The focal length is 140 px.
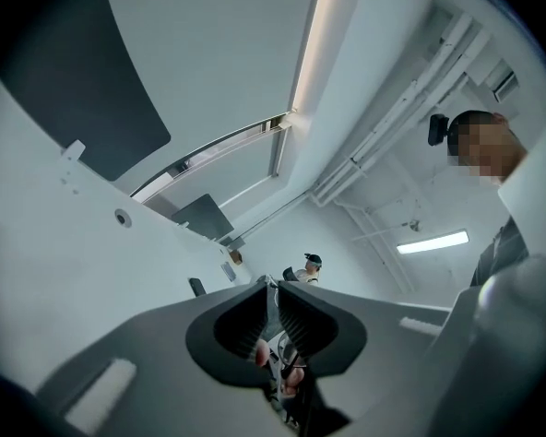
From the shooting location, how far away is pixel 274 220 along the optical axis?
9.266 feet

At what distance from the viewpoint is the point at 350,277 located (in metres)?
2.687

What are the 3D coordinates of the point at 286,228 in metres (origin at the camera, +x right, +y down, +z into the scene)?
(0.273, 0.199, 2.815)

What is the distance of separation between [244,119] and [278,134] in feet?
1.366

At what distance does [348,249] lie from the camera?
9.384ft

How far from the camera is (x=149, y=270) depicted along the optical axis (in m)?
0.291

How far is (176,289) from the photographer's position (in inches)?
13.96

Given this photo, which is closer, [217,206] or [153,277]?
[153,277]

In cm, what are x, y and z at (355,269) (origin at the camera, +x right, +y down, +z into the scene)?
(185.5, 116.0, 274.9)

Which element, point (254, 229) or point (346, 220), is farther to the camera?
point (346, 220)

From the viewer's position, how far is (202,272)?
62.6 centimetres

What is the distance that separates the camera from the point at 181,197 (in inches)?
33.29

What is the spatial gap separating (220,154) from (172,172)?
312 mm

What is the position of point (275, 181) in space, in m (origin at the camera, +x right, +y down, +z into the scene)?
(0.026, -0.430, 1.553)

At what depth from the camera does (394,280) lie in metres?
2.766

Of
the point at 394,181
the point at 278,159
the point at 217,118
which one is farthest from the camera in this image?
the point at 394,181

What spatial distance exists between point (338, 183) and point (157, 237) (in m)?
2.524

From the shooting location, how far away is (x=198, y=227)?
84.6 cm

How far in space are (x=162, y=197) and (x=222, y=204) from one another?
0.667 metres

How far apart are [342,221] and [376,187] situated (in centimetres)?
110.0

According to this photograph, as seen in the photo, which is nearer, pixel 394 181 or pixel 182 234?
pixel 182 234

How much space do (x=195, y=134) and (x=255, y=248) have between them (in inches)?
91.45

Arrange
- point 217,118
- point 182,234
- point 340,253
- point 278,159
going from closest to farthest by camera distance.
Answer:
point 217,118 < point 182,234 < point 278,159 < point 340,253
